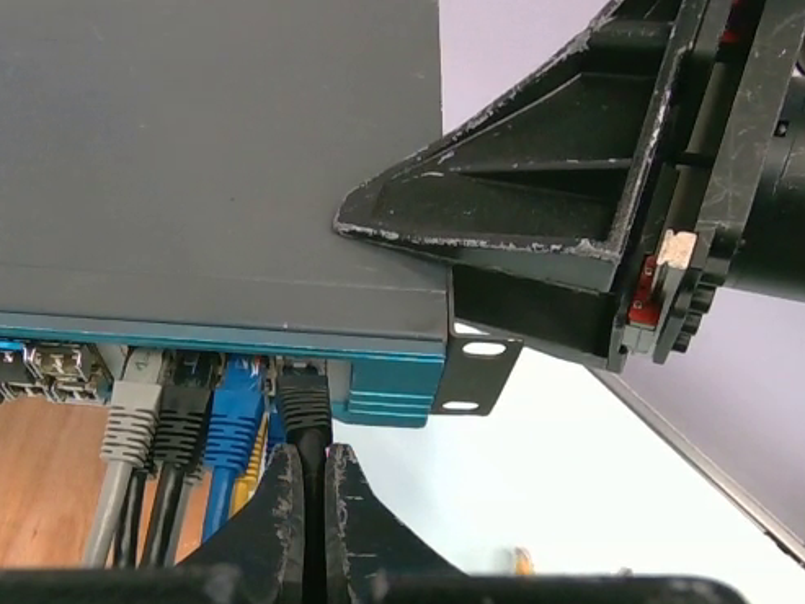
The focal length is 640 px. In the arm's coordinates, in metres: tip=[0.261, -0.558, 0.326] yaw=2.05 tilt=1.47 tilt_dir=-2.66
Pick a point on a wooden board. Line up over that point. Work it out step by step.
Wooden board: at (13, 492)
Spot straight below the gripper: (317, 461)
Error right in the image ≈ -0.222 m
Error up in the image ≈ 0.124 m, ignoring height (the point only appears below the landing spot because of the viewpoint)
Image right, in the arm's axes = (cos(yaw), sin(yaw)) = (cos(2.05), sin(2.05)) = (-0.461, 0.887)
Image up, in the arm's axes = (-sin(yaw), cos(yaw)) = (-0.887, -0.461)
Move = error right × image right + error up × image up = -0.222 × (-0.461, 0.887) + 0.124 × (-0.887, -0.461) = (-0.008, -0.254) m
Goal = tip + move = (0.261, -0.558) + (-0.008, -0.254) = (0.253, -0.812) m
Length of the move = √((-0.008)² + (-0.254)²) = 0.254 m
Lined up before moving (within 0.02 m)? 0.254 ≥ 0.02, so no
